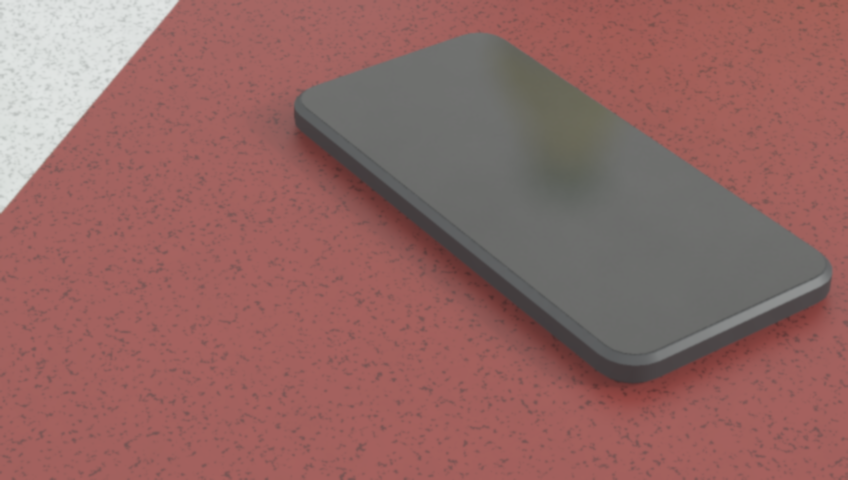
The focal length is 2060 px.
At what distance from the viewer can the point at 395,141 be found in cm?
54.1

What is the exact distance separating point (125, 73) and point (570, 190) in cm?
14.0

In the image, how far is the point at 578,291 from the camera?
1.600 ft

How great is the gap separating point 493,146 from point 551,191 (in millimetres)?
25

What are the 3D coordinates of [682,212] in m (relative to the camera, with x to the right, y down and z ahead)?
(0.065, -0.007, 0.516)

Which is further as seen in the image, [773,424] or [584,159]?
[584,159]

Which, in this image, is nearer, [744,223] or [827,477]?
[827,477]

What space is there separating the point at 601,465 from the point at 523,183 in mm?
100

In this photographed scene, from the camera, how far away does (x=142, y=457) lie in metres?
0.449

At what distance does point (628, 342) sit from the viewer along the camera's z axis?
0.472 m

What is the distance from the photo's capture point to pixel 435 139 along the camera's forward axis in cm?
54.2

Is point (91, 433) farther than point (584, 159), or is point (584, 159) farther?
point (584, 159)

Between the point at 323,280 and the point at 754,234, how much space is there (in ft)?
0.350

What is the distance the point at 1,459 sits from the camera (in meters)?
0.448

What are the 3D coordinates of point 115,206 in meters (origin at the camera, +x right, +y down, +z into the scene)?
(-0.079, -0.009, 0.529)

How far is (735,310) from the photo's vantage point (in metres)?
0.482

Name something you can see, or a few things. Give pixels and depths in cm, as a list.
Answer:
- phone [564,205]: 51.7 cm

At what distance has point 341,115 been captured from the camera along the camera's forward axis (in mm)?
551
